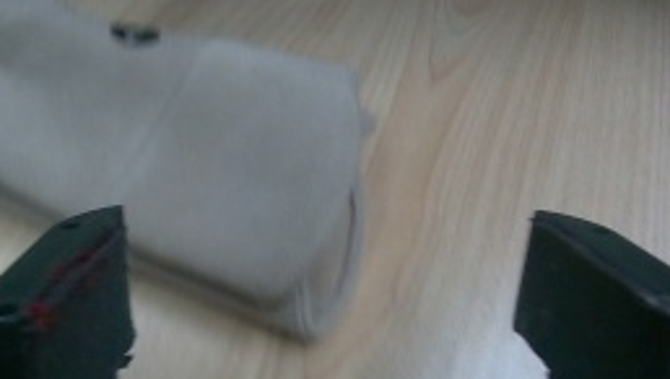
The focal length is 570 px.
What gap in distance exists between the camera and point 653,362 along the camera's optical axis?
74 millimetres

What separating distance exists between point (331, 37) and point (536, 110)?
0.269 ft

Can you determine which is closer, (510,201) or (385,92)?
(510,201)

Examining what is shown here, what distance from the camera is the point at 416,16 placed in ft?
0.801

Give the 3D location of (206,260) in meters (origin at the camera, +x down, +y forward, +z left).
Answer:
(0.019, 0.150, 0.035)

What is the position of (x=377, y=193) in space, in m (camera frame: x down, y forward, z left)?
(0.001, 0.181, -0.013)

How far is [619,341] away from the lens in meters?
0.079

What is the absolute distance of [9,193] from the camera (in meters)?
0.158

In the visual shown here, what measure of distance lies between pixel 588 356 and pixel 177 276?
0.104 meters

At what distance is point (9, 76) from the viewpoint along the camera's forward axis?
6.64 inches

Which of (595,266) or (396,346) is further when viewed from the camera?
(396,346)

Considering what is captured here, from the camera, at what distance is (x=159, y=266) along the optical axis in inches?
5.98

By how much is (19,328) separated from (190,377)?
82 millimetres

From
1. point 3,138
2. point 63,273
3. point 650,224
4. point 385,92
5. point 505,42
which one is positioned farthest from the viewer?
point 505,42

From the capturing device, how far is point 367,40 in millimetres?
231

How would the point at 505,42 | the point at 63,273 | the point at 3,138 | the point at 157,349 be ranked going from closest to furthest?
1. the point at 63,273
2. the point at 157,349
3. the point at 3,138
4. the point at 505,42

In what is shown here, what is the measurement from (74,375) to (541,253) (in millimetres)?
74

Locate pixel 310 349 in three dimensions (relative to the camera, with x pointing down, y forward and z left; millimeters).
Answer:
(42, 145, 7)

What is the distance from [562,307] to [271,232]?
3.29 inches

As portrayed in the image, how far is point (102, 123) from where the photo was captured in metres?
0.163

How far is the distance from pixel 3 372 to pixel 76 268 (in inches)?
0.66

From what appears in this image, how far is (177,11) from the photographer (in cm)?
23.3

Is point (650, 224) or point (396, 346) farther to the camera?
point (650, 224)
